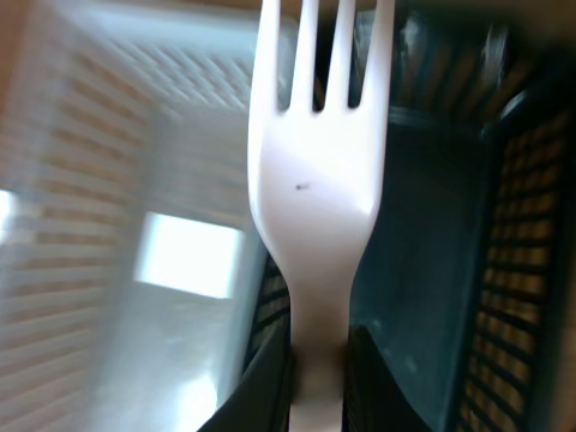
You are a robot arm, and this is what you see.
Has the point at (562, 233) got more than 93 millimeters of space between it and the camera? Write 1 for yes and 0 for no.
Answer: 1
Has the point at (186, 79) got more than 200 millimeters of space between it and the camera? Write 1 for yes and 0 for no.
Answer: 1
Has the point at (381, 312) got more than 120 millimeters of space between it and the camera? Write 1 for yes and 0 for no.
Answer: 1
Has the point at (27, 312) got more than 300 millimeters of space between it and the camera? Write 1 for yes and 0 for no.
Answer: 0
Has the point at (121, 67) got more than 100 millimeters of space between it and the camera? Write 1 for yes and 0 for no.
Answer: 1
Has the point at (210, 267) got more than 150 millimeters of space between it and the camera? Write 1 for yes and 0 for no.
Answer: 1
